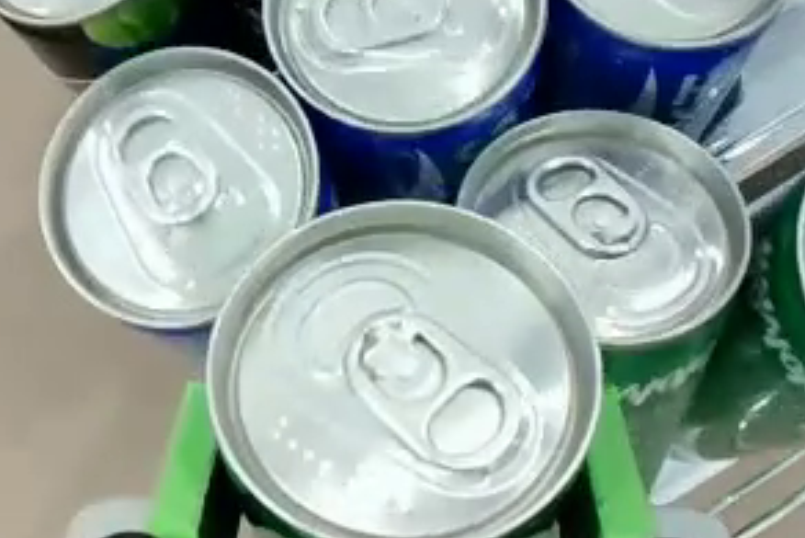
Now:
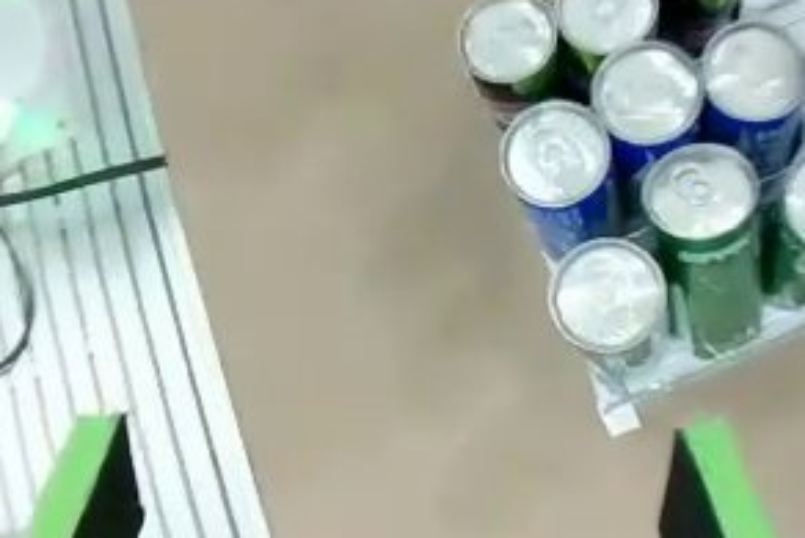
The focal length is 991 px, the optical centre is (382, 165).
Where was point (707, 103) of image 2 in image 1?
[557, 18]
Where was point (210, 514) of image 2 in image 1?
out of view
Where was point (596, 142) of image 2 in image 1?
[281, 139]
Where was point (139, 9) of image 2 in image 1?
out of view
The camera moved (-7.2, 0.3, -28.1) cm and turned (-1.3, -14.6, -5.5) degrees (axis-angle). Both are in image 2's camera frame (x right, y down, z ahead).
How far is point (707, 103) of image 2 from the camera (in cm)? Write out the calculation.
Same point in image 1: (557, 18)
Lens distortion: too large to triangulate
Depth by eye ≈ 45.2 cm
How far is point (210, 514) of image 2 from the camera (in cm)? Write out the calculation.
Same point in image 1: out of view, so can't triangulate
Depth by eye ≈ 74.3 cm
